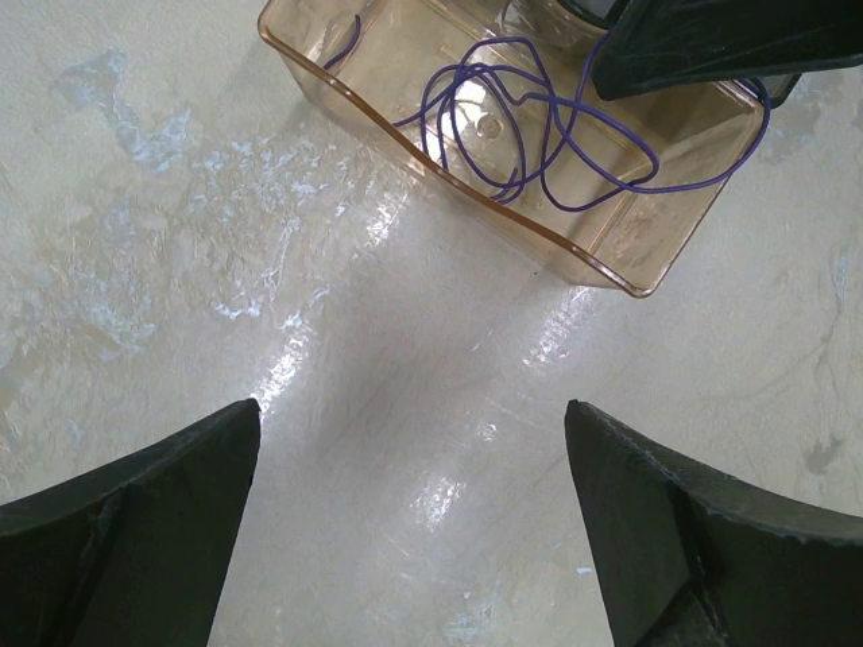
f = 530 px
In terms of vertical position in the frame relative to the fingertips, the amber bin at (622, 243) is further up.
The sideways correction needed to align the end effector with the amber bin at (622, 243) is 9 cm to the right.
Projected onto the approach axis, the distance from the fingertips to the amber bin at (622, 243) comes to 11 cm.
